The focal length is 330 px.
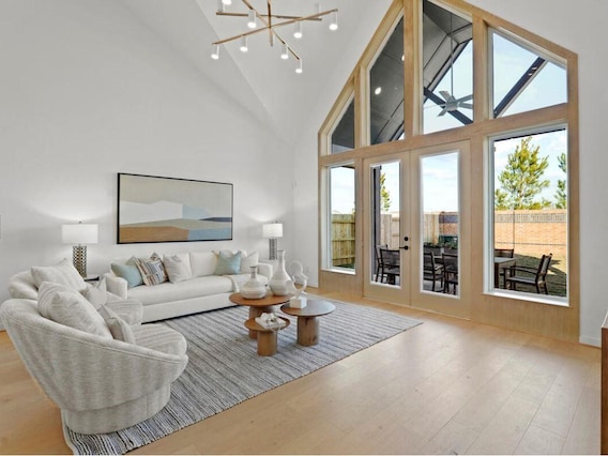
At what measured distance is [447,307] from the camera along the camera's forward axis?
4.34 m

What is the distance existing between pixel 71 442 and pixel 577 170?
15.5 feet

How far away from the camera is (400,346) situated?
3256 mm

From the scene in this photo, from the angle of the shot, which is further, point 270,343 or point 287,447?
point 270,343

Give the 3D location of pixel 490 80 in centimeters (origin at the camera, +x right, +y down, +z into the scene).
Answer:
(234, -184, 402)

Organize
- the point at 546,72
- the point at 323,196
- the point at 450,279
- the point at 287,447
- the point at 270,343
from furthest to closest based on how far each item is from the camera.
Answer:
the point at 323,196 → the point at 450,279 → the point at 546,72 → the point at 270,343 → the point at 287,447

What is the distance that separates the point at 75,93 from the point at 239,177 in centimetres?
254

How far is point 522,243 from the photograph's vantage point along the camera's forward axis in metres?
3.78

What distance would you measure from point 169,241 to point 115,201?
3.04 ft

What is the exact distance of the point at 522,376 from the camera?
2593 millimetres

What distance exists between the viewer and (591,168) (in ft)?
10.5

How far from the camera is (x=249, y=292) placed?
11.3 ft

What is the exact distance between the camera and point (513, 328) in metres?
3.71

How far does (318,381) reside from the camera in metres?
2.58

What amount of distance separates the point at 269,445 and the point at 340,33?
5619 millimetres

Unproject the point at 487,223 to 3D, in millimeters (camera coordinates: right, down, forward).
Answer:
(2273, -60, 3979)

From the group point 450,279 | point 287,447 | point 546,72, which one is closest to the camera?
point 287,447

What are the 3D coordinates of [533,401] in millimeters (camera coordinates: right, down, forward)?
(1589, 1202, 2210)

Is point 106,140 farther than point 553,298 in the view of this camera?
Yes

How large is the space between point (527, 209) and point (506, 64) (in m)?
1.77

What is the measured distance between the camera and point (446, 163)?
174 inches

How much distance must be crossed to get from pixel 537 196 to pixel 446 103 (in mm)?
1695

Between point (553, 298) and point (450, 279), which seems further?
point (450, 279)
